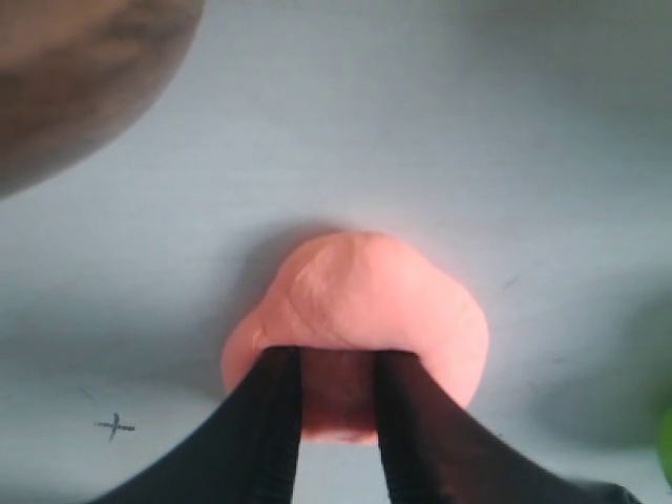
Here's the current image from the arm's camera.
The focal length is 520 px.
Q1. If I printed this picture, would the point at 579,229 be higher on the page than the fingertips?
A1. Yes

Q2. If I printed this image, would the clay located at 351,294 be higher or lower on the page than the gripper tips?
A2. Higher

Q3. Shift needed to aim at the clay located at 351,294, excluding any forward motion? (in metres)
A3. Right by 0.002m, up by 0.023m

